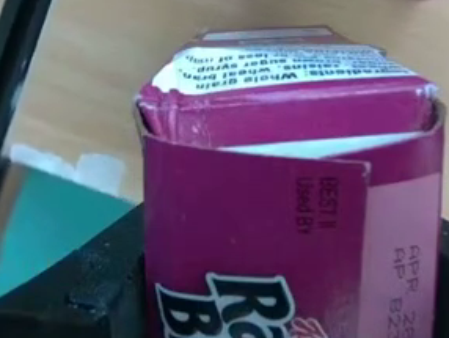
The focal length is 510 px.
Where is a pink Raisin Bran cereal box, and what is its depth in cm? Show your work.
Location: (291, 123)
Edge pixels: (146, 211), (438, 211)
Span in pixels = 438 − 146 = 292 px
True span ≈ 3.8 cm
Depth = focal length × true span / span in pixels = 510 × 3.8 / 292 = 6.6 cm
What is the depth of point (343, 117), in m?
0.06
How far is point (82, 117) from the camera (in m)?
0.20
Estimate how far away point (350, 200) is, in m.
0.06
